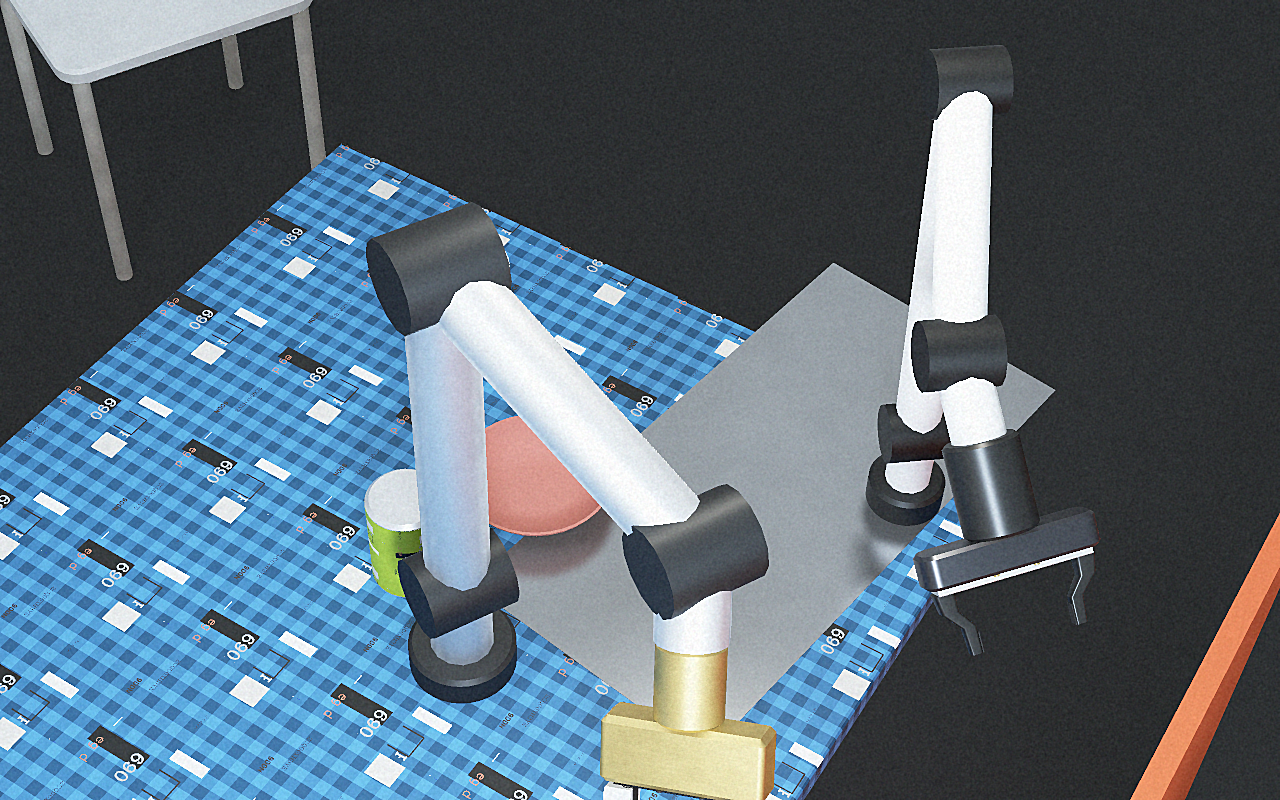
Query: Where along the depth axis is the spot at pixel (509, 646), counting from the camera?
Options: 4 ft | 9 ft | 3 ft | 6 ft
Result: 6 ft
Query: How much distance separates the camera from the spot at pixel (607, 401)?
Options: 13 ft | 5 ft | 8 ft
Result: 5 ft
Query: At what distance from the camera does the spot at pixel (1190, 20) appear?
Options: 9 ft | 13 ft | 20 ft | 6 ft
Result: 13 ft
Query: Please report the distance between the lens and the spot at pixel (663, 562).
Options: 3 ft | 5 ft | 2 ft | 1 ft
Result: 5 ft
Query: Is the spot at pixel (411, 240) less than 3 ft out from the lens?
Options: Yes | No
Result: No
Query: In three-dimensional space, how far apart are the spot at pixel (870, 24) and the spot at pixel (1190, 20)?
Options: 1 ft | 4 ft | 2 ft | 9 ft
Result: 2 ft
